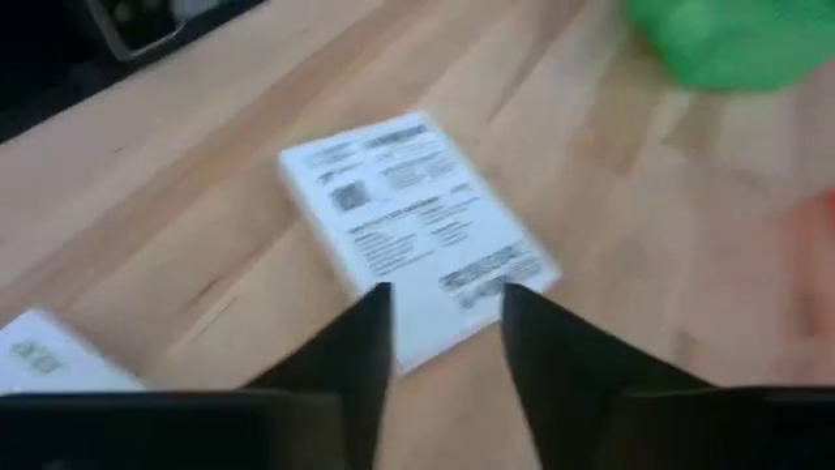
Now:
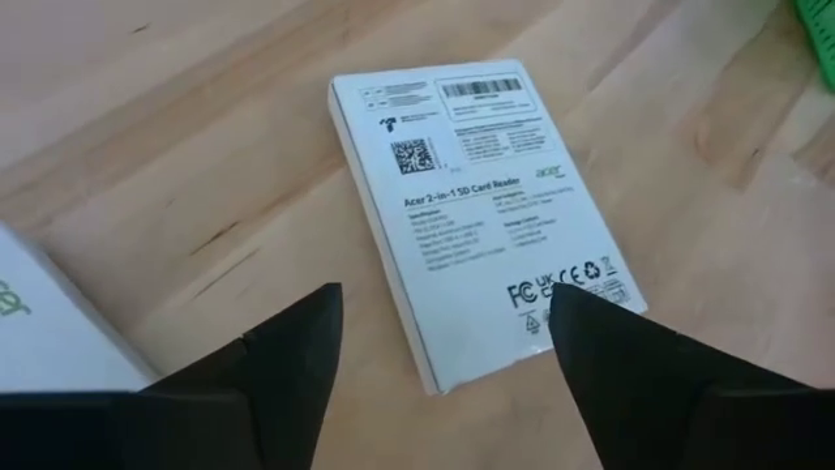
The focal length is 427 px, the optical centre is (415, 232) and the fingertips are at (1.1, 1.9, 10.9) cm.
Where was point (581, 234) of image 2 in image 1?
[495, 228]
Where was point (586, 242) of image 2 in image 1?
[501, 233]
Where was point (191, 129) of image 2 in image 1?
[170, 216]
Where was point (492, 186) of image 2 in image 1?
[417, 205]
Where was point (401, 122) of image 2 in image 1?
[337, 173]
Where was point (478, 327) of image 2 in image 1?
[423, 312]
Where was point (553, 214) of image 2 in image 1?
[470, 218]
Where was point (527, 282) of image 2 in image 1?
[456, 271]
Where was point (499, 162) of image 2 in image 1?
[419, 187]
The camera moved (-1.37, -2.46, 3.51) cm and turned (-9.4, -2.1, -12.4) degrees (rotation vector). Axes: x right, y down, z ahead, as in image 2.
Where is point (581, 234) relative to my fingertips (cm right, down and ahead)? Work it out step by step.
In image 1: (495, 228)
Lens distortion: small
Corrected for the turn = (495, 228) rotated by (9.4, 2.1, 12.4) degrees = (519, 177)
Parallax in x = 519 - 581 = -62 px
Pixels from centre = 519 - 415 = 104 px
Depth = (focal length * move right - pixels from centre * move ahead) / parallax = (427 * (-1.37) - 104 * 3.51) / (-62) = (-584.99 - 365.04) / (-62) = -950.03 / (-62) = 15.3 cm
Right of the camera = (x - centre x) * depth / focal length = (581 - 415) * 15.3 / 427 = 5.9 cm
Down from the camera = (y - centre y) * depth / focal length = (234 - 232) * 15.3 / 427 = 0.1 cm
From the fingertips = (right, down, depth) - fingertips = (5.9, 0.1, 15.3) - (1.1, 1.9, 10.9) = (4.8, -1.8, 4.4) cm
Between the fingers? no
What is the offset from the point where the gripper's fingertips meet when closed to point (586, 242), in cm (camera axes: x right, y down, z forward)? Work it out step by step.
In image 1: (501, 233)
Lens distortion: small
Corrected for the turn = (501, 233) rotated by (9.4, 2.1, 12.4) degrees = (524, 183)
Parallax in x = 524 - 586 = -62 px
Pixels from centre = 524 - 415 = 109 px
Depth = (focal length * move right - pixels from centre * move ahead) / parallax = (427 * (-1.37) - 109 * 3.51) / (-62) = (-584.99 - 382.59) / (-62) = -967.58 / (-62) = 15.6 cm
Right of the camera = (x - centre x) * depth / focal length = (586 - 415) * 15.6 / 427 = 6.2 cm
Down from the camera = (y - centre y) * depth / focal length = (242 - 232) * 15.6 / 427 = 0.4 cm
From the fingertips = (right, down, depth) - fingertips = (6.2, 0.4, 15.6) - (1.1, 1.9, 10.9) = (5.1, -1.5, 4.7) cm
Between the fingers? no
